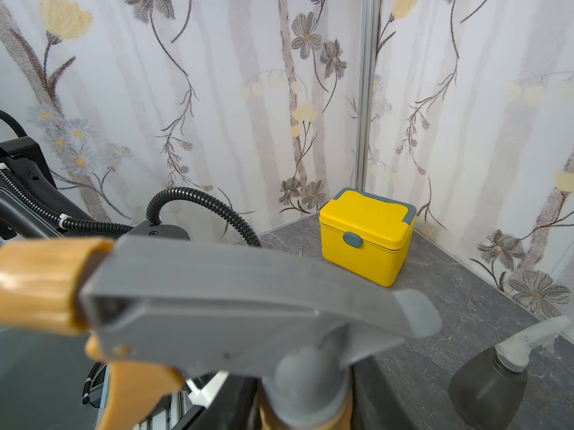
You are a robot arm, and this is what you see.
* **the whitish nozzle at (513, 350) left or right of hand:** right
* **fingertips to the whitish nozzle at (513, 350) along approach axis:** 146 mm
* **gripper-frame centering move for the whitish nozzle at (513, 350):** right 273 mm, then down 207 mm
